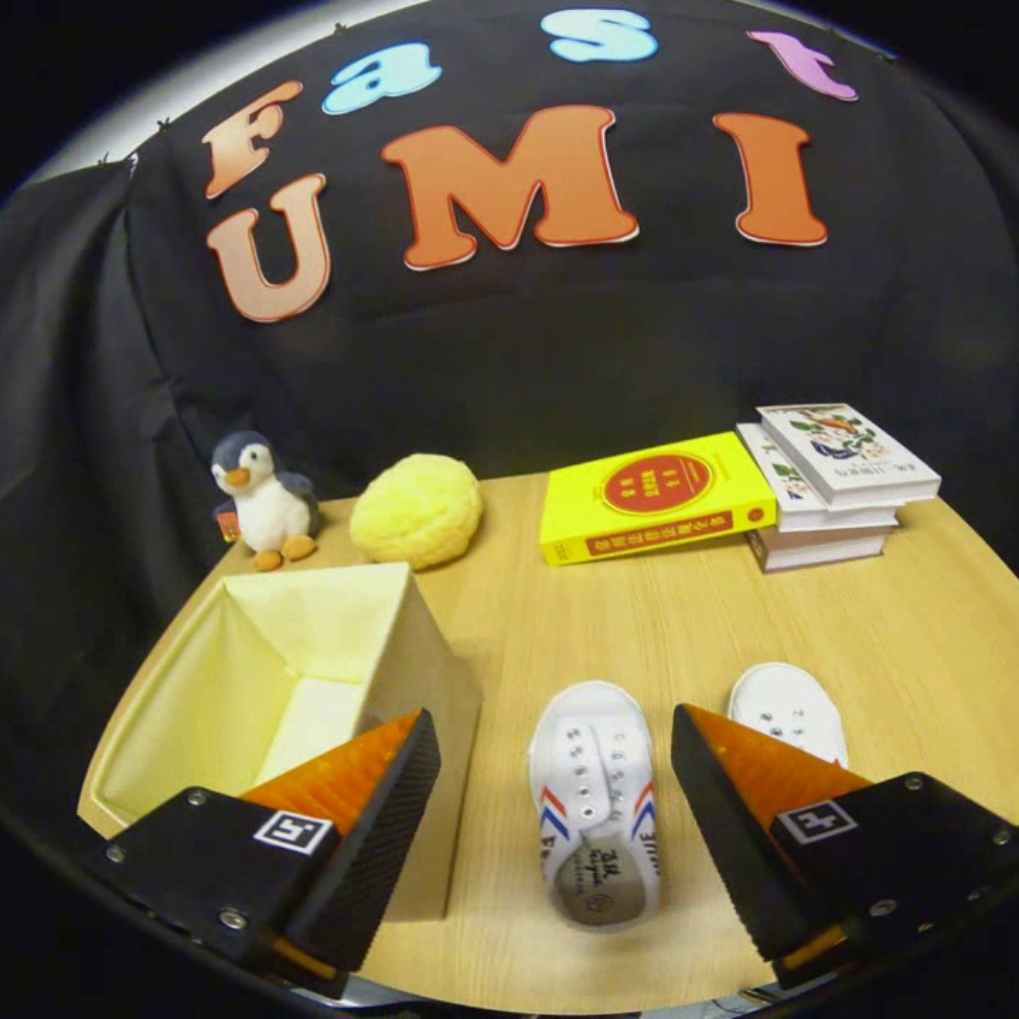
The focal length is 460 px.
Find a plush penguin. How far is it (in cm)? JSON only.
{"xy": [266, 498], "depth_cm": 57.5}
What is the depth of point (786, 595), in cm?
40.7
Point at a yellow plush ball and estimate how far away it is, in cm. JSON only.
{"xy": [416, 511], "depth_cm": 50.2}
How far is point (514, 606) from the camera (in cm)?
46.8
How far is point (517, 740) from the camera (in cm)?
32.8
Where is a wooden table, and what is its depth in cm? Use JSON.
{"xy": [704, 623], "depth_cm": 40.0}
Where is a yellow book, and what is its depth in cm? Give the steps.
Pixel: (653, 496)
Endpoints: (543, 523), (763, 475)
Apparent span = sqrt((763 - 543)^2 + (523 - 475)^2) = 225 px
Actual span ≈ 25.7 cm
Depth = focal length * actual span / apparent span = 460 * 25.7 / 225 = 52.5 cm
